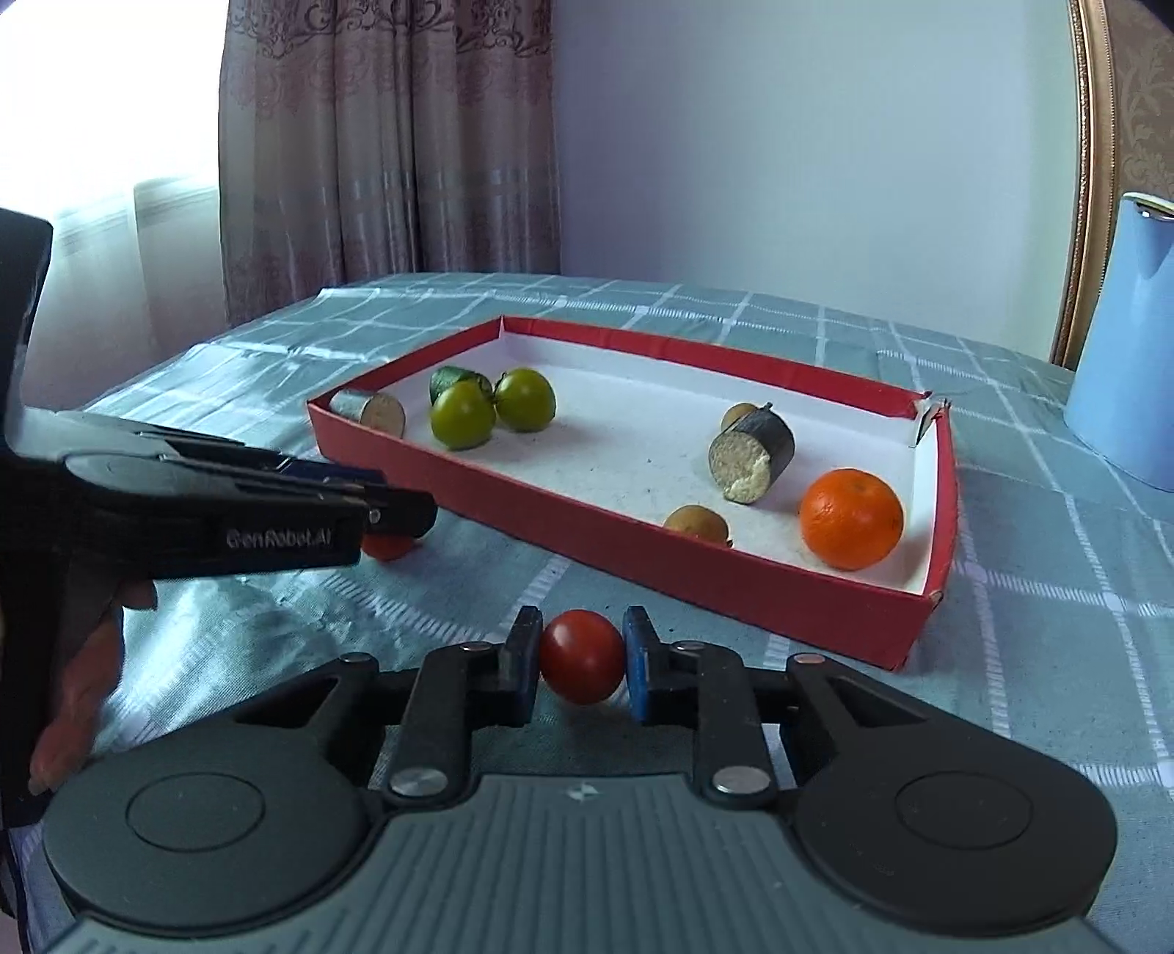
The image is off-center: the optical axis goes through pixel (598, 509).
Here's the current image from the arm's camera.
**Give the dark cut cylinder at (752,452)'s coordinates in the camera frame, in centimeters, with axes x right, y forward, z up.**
(7.7, 24.0, 1.7)

